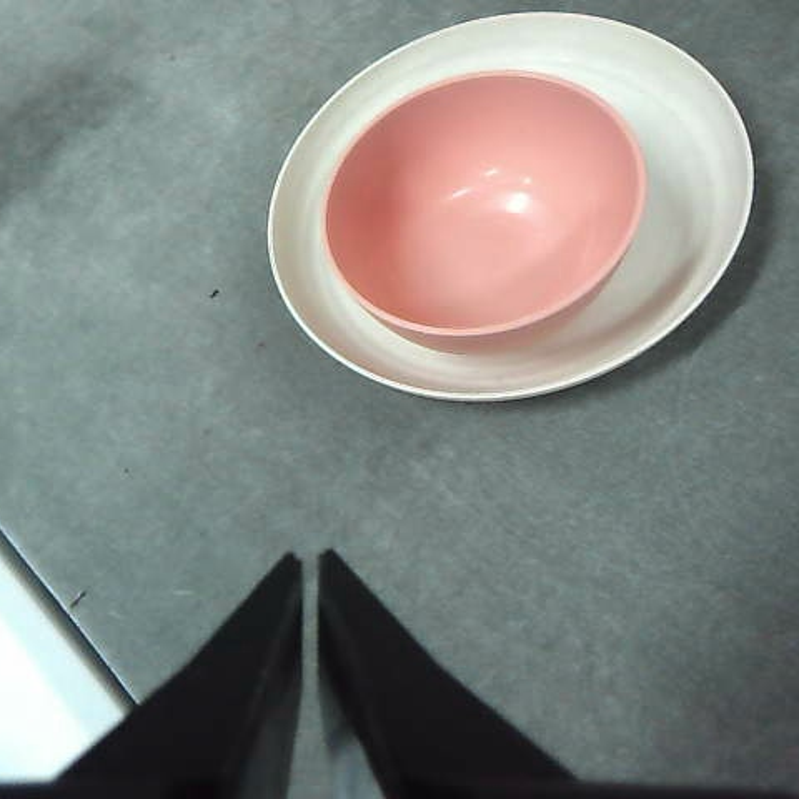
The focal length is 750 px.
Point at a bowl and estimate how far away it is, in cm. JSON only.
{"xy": [485, 200], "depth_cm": 35.0}
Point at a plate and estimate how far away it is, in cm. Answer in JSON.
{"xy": [693, 218], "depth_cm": 30.2}
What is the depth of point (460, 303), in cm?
33.2
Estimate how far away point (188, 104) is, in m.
0.440
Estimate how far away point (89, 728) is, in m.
0.304
